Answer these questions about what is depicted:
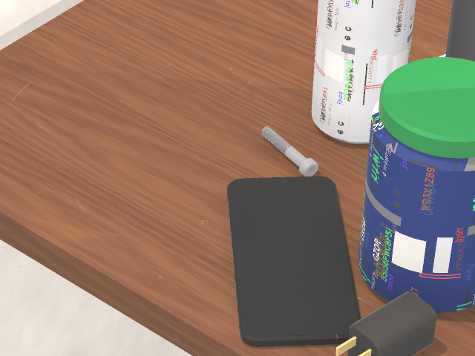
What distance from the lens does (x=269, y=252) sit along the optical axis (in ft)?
2.98

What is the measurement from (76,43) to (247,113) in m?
0.16

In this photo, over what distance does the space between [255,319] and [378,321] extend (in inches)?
3.06

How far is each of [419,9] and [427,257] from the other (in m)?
0.35

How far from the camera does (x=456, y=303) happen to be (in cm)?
86.7

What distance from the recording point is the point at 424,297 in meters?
0.86

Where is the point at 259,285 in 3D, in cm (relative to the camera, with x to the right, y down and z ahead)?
(1.4, 6.6, 88.4)

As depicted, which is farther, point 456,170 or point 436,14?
point 436,14

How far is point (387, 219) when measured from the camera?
84.3 centimetres

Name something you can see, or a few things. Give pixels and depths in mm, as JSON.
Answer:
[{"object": "phone", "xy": [290, 262], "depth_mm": 900}]

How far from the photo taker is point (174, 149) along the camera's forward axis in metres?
1.00

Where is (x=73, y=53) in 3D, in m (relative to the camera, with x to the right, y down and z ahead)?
(-0.125, -0.095, 1.089)

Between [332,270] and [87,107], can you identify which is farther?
[87,107]

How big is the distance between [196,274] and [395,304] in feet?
0.44

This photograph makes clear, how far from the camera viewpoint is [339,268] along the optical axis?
2.940 ft

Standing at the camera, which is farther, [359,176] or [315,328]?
[359,176]

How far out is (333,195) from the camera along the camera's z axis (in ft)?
3.12

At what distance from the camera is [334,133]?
1.00m
